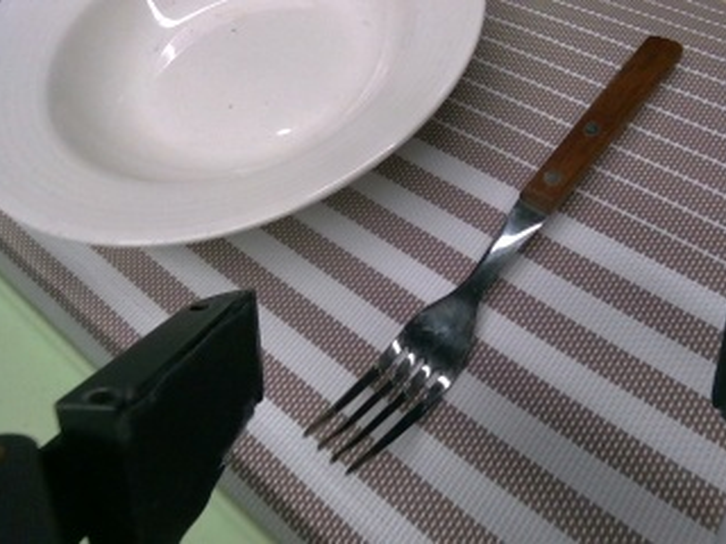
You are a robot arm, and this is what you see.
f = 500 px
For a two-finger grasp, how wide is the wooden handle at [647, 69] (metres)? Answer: Maybe 0.014 metres.
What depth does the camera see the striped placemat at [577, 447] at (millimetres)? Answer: I'd estimate 146 millimetres.
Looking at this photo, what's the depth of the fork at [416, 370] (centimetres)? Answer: The depth is 16.1 centimetres.
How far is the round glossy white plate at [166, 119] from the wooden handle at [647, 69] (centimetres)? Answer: About 20.5 centimetres.
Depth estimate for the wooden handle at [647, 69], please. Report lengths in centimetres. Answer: Approximately 19.5 centimetres.
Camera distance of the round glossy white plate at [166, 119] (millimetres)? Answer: Depth: 217 millimetres.
